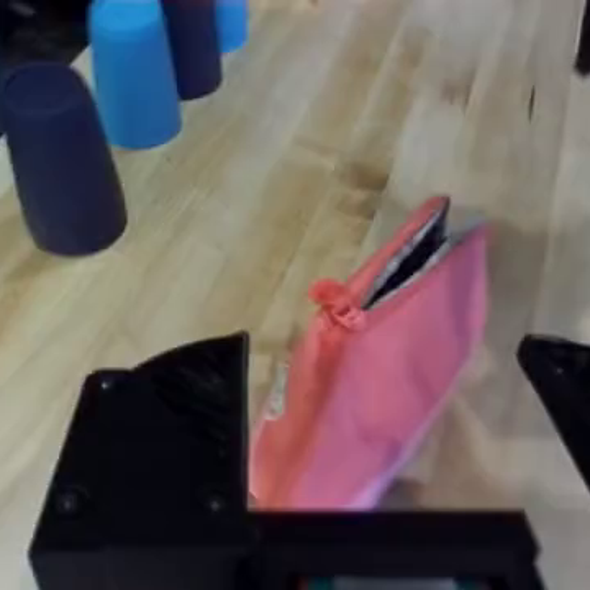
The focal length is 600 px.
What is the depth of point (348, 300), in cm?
33.0
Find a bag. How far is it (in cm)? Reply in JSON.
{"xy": [392, 336], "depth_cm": 33.7}
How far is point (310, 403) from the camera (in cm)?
30.5
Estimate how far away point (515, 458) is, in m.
0.382
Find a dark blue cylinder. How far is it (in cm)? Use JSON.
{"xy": [68, 186], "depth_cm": 39.4}
